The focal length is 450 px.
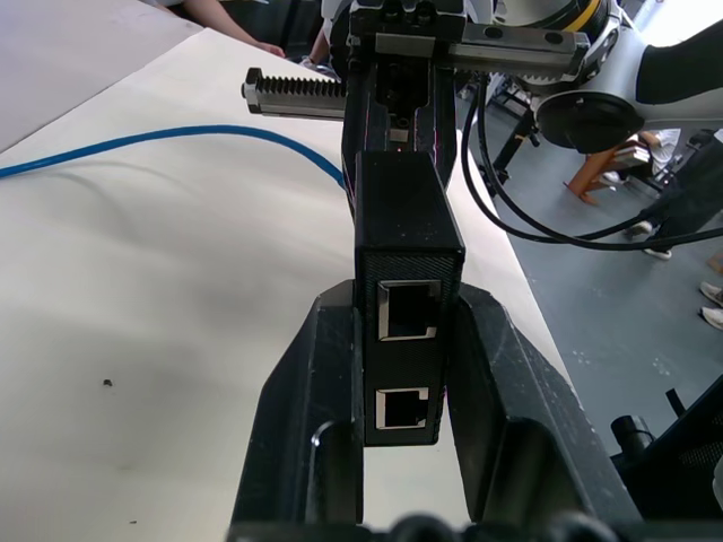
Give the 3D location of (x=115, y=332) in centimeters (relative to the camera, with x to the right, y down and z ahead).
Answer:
(-11.1, 2.8, 20.1)

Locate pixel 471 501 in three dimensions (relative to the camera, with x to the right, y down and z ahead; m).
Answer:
(0.018, 0.037, 0.071)

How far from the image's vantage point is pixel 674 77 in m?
0.26

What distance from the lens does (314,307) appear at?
0.267 ft

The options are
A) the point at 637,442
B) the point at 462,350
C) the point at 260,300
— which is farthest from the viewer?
the point at 637,442

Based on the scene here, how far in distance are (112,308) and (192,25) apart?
519mm

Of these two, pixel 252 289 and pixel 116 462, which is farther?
pixel 252 289

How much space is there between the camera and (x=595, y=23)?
0.25 metres

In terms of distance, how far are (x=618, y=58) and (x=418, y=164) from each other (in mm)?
244

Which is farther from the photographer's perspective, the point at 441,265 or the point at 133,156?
the point at 133,156

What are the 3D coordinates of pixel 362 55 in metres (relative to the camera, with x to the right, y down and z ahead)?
(0.000, -0.072, 0.148)

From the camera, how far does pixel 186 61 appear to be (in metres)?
0.48

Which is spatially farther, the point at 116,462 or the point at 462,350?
the point at 116,462

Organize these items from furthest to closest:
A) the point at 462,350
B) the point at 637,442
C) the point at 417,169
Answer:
the point at 637,442, the point at 417,169, the point at 462,350

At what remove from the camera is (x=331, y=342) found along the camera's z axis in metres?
0.07

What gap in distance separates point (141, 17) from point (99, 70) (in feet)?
0.65

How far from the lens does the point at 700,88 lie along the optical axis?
0.26 meters

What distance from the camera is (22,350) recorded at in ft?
0.59

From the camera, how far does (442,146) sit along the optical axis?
14.1cm

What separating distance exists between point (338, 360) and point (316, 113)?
0.14m

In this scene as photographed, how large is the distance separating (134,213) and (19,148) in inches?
3.33

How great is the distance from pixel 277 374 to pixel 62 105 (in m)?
0.35

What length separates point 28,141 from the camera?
0.911 feet
